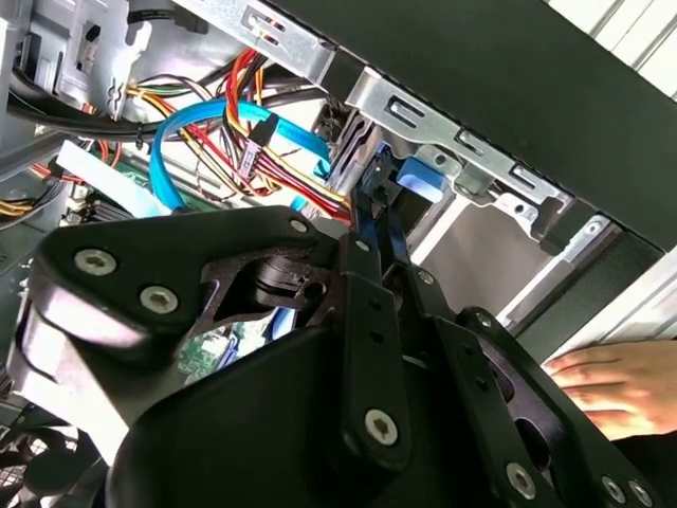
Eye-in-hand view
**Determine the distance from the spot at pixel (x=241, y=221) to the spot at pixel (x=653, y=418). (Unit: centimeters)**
41.3 centimeters

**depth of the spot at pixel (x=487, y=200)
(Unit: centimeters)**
15.4 centimeters

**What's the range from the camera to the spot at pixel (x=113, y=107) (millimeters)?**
233 millimeters

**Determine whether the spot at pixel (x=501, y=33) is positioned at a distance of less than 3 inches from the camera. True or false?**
false

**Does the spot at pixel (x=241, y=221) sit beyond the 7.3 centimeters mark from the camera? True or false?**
true

